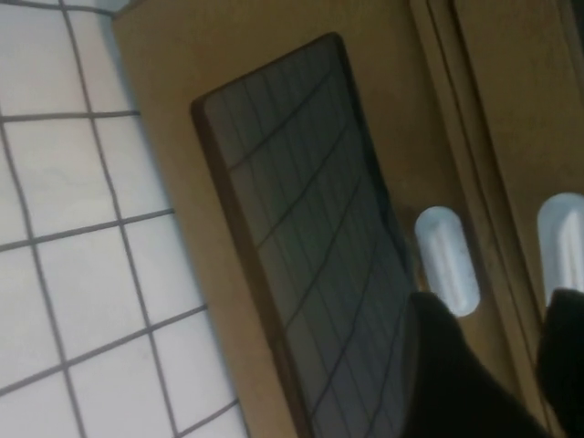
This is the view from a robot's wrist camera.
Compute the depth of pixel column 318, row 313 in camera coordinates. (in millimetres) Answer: 246 mm
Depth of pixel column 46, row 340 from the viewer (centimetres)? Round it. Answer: 22 cm
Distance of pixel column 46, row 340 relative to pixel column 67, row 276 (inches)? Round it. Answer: 1 in
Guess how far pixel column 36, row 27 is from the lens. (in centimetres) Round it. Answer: 24 cm
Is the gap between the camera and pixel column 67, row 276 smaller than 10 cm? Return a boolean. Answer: false
